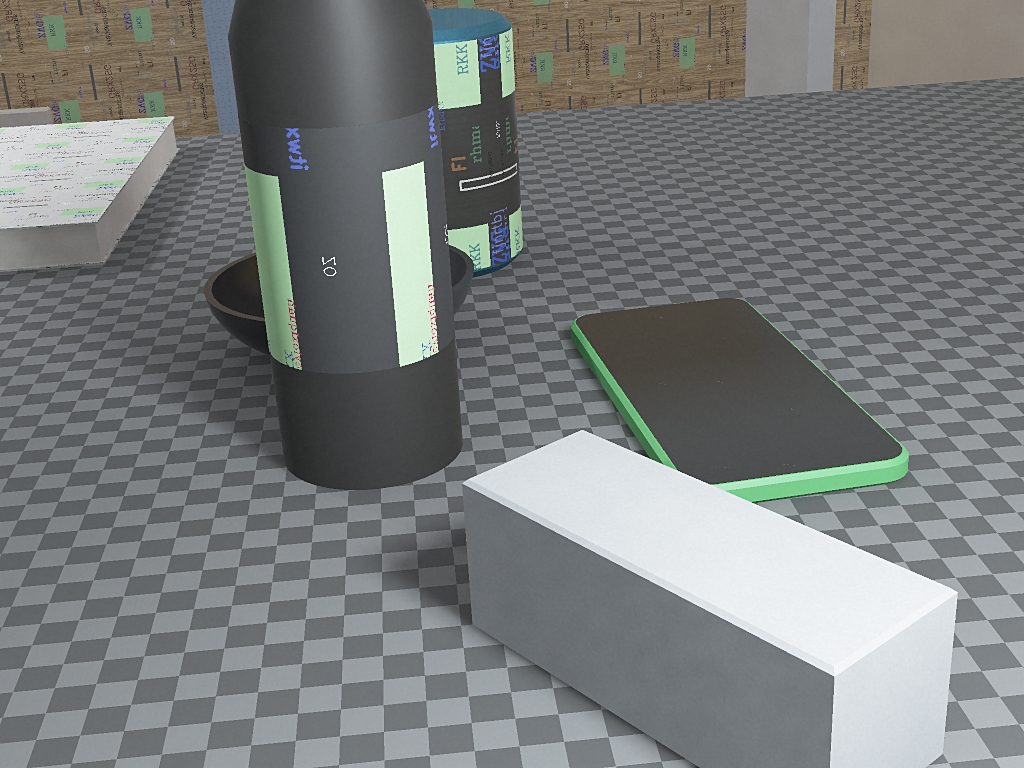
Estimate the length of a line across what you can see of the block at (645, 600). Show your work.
Real size ≈ 12.1 cm
Edges: (465, 522), (944, 729)
Size in the image = √((944 − 465)² + (729 − 522)²) = 522 px
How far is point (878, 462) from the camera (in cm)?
40.8
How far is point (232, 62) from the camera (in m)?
0.392
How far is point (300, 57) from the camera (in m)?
0.372
